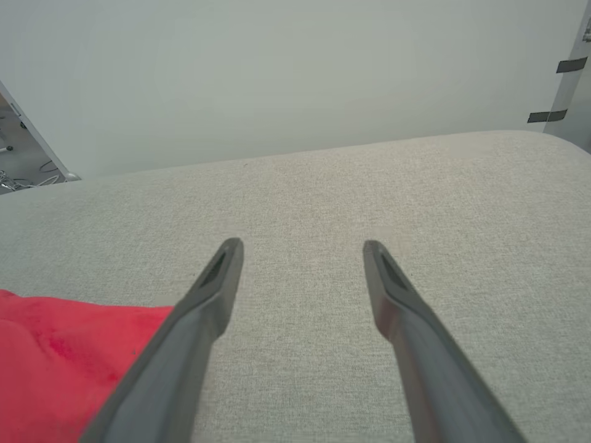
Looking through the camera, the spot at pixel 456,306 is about 234 millimeters away.
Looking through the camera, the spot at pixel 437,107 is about 591 millimeters away.
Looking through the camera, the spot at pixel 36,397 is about 199 millimeters away.
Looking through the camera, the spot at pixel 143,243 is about 346 millimeters away.
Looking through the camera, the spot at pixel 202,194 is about 411 millimeters away.
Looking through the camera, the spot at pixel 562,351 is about 200 millimeters away.
